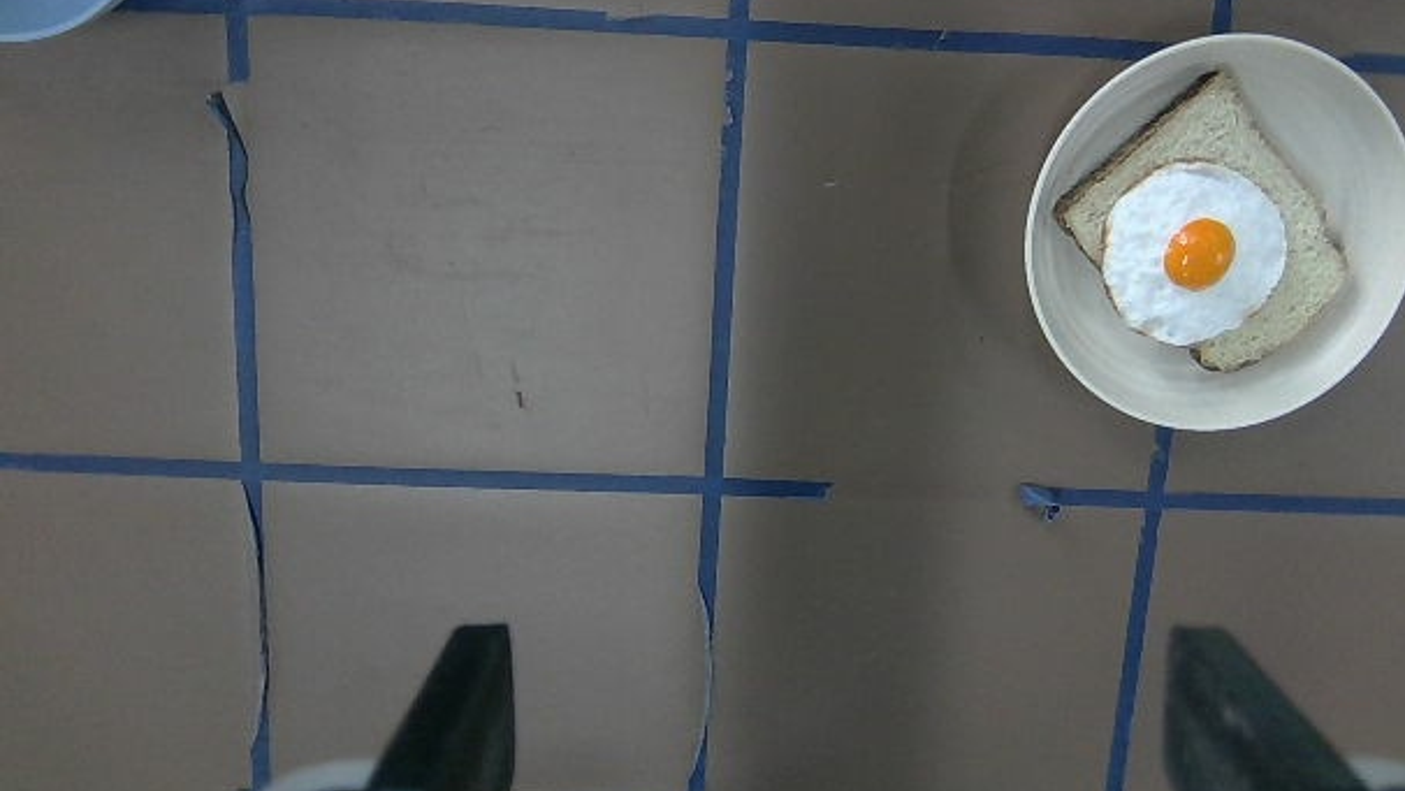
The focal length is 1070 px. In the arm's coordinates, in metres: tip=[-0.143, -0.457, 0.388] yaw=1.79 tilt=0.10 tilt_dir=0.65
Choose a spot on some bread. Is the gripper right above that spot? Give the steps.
Bread: pixel (1209, 124)
Going straight down, the gripper lands at: (741, 230)
Gap right in the picture ≈ 0.229 m
Gap up in the picture ≈ 0.053 m
Picture right, in the arm's axes = (cos(yaw), sin(yaw)) = (cos(1.79), sin(1.79)) = (-0.217, 0.976)
Picture up, in the arm's axes = (-sin(yaw), cos(yaw)) = (-0.976, -0.217)
Move = gap right × picture right + gap up × picture up = 0.229 × (-0.217, 0.976) + 0.053 × (-0.976, -0.217) = (-0.101, 0.212) m
Target = tip + move = (-0.143, -0.457) + (-0.101, 0.212) = (-0.244, -0.245) m
Distance to move = √((-0.101)² + 0.212²) = 0.235 m
Lined up (within 0.02 m)? 0.235 ≥ 0.02, so no
